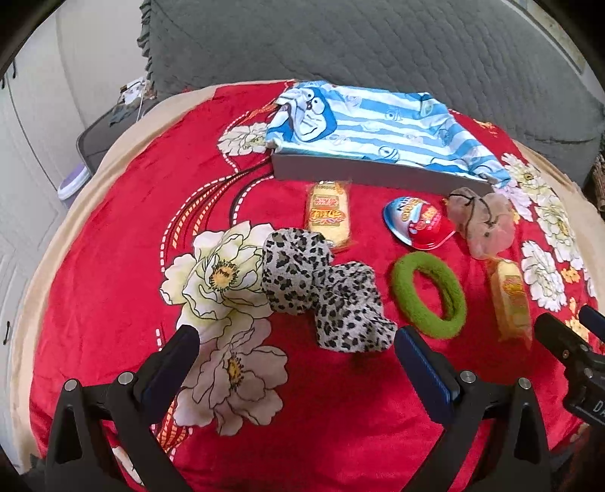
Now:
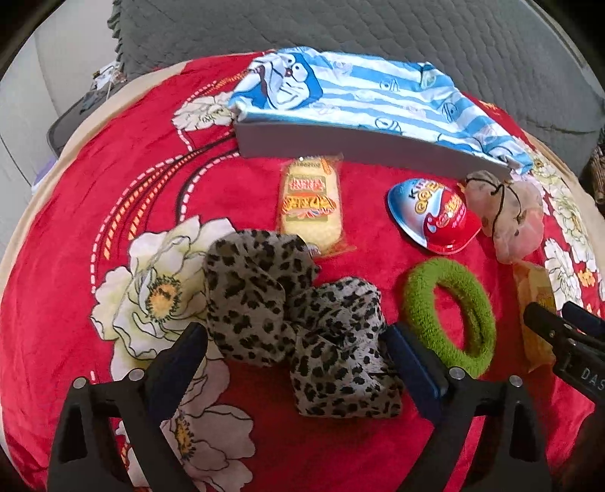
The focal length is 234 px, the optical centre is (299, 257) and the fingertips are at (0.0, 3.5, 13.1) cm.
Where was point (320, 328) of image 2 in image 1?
[334, 291]
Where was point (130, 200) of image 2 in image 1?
[193, 206]
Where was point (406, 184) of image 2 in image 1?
[396, 201]
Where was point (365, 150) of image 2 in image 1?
[368, 176]
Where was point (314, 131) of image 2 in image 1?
[331, 162]
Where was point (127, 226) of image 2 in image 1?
[191, 225]
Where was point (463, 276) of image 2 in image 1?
[437, 264]
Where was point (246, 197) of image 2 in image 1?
[282, 209]
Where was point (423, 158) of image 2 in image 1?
[413, 180]
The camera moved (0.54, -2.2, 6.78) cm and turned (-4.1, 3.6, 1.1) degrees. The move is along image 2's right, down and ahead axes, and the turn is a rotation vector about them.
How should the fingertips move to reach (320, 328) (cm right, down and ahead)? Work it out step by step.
In image 1: (334, 291)
Lens distortion: small
With the camera's turn undone = (334, 291) rotated by (4.1, -3.6, -1.1) degrees = (319, 273)
Disparity in y = 273 - 328 = -55 px
Pixels from centre = 273 - 257 = 16 px
Depth = (focal length · move down - pixels from centre · move ahead) / disparity = (234 · (-2.2) - 16 · 6.78) / (-55) = (-514.8 - 108.48) / (-55) = -623.28 / (-55) = 11.3 cm
Right of the camera = (x - centre x) · depth / focal length = (320 - 299) · 11.3 / 234 = 1.0 cm
Down from the camera = (y - centre y) · depth / focal length = (328 - 257) · 11.3 / 234 = 3.4 cm
From the fingertips = (right, down, depth) - fingertips = (1.0, 3.4, 11.3) - (0.0, 3.5, 13.1) = (1.0, -0.1, -1.8) cm
Would closing now pinch that exact spot? yes
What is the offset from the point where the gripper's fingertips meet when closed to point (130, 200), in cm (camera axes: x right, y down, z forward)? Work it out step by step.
In image 1: (193, 206)
Lens distortion: too large to triangulate
Depth ≈ 15.5 cm
Right of the camera ≈ -14.2 cm
Down from the camera ≈ -4.9 cm
From the fingertips = (right, down, depth) - fingertips = (-14.2, -4.9, 15.5) - (0.0, 3.5, 13.1) = (-14.2, -8.4, 2.4) cm
Would closing now pinch that exact spot? no
